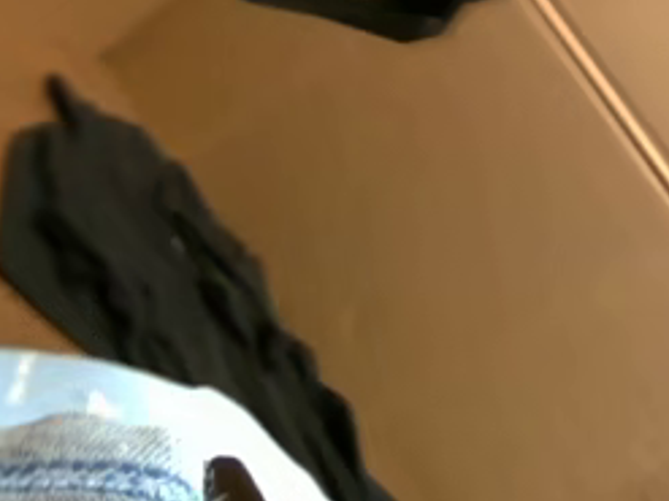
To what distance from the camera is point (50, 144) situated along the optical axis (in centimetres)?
72.0

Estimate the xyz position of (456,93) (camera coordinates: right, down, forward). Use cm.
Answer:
(13.1, -17.5, 99.6)

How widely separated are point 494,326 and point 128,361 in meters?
0.477

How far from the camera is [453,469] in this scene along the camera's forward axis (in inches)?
38.65

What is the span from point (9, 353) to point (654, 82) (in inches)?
29.59

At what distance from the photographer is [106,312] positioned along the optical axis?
2.107ft

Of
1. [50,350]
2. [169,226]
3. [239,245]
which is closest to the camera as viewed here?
[50,350]

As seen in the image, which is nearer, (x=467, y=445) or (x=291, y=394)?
(x=291, y=394)

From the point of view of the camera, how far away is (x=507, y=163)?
3.231 ft

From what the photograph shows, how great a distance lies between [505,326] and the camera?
38.54 inches

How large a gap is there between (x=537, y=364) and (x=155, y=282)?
0.433m

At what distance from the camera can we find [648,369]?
959mm

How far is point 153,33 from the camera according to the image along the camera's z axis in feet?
3.467

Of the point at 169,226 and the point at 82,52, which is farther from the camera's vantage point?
the point at 82,52

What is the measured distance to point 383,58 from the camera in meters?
1.010

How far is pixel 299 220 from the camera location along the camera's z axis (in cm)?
102.2

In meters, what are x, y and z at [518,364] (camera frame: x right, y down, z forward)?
(0.187, 0.117, 0.976)

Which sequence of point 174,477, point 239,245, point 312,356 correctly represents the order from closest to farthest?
point 174,477 → point 312,356 → point 239,245

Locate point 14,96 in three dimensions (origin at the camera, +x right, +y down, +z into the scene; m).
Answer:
(-0.281, -0.135, 0.736)

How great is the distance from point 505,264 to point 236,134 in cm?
33.7

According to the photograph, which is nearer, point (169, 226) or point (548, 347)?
point (169, 226)

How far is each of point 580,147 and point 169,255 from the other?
45.5cm

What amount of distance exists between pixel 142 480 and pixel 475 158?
93.1 centimetres
